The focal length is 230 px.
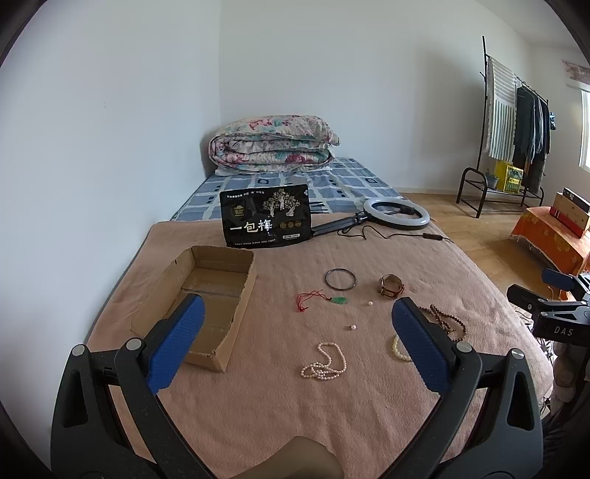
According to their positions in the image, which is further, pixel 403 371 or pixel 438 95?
pixel 438 95

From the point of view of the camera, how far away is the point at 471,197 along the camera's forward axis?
6.118ft

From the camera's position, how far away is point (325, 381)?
28.4 centimetres

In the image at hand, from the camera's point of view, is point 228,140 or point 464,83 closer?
point 228,140

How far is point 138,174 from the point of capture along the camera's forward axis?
0.573 m

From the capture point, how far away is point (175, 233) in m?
0.650

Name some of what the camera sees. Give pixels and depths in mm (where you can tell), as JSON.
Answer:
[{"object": "white pearl necklace", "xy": [326, 362]}, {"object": "dark bangle", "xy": [340, 278]}, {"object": "open cardboard box", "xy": [207, 294], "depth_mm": 434}, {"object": "red cord", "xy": [302, 298]}]

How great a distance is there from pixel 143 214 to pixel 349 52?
69.42 inches

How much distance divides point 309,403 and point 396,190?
6.604 ft

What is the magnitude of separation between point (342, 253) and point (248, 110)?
1427 millimetres

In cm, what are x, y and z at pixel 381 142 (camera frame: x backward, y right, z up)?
(-170.8, 72.0, 75.4)

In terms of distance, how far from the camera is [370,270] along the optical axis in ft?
1.682

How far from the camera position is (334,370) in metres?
0.298

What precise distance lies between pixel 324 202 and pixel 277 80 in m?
1.165

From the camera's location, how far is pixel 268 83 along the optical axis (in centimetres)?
142.1

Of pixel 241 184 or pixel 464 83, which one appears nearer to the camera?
pixel 241 184

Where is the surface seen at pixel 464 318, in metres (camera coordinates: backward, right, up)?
(-0.355, 0.352, -0.180)

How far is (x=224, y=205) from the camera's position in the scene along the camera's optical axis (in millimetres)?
560
